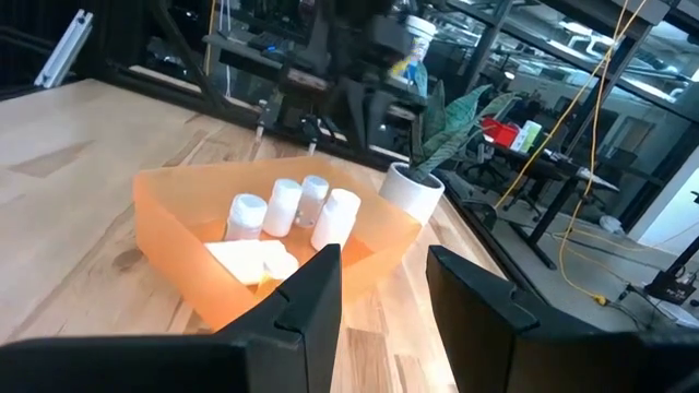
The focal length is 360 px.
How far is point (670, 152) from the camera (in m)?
3.719
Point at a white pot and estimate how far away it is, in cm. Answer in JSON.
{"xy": [413, 195], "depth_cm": 53.8}
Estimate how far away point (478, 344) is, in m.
0.071
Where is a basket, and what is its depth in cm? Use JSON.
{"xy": [175, 236], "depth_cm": 27.6}
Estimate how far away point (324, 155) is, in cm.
72.8
